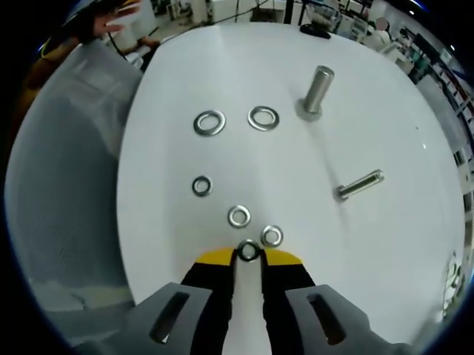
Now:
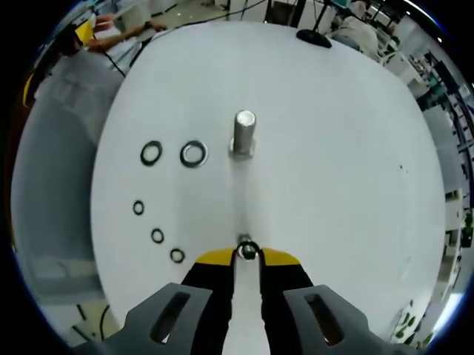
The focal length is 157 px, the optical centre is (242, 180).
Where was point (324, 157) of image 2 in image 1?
[367, 118]
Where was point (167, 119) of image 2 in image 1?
[217, 92]
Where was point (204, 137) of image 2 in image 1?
[268, 103]
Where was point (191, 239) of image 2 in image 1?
[287, 209]
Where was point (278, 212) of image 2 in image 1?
[357, 164]
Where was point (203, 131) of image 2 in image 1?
[264, 98]
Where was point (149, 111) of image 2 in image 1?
[191, 88]
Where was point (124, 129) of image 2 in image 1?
[160, 109]
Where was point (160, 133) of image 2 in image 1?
[214, 104]
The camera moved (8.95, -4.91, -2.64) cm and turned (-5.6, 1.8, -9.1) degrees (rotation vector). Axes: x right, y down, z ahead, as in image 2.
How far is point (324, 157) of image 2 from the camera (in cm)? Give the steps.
In image 1: (367, 118)
Lens distortion: too large to triangulate
Depth ≈ 19.5 cm
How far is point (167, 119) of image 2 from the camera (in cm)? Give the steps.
In image 1: (217, 92)
Lens distortion: too large to triangulate
Depth ≈ 19.3 cm
